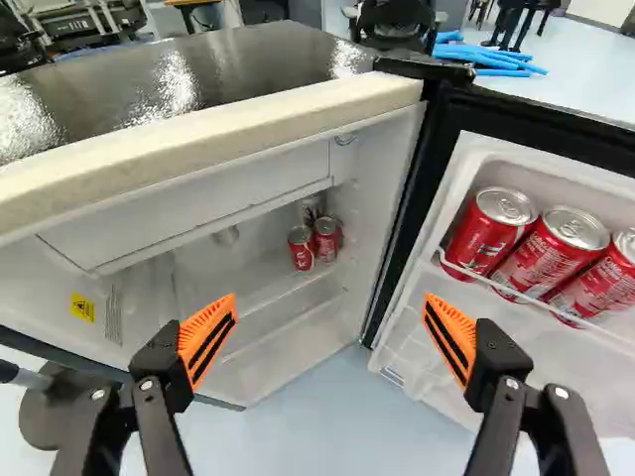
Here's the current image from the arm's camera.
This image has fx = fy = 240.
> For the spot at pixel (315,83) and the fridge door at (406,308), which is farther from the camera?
fridge door at (406,308)
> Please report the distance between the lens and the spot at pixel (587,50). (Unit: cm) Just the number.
326.4
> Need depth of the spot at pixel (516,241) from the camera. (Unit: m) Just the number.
0.227
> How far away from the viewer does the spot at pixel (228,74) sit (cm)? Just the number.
24.1
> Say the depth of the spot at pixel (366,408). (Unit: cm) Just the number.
71.8
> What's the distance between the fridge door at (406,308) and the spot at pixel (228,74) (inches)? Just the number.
15.5
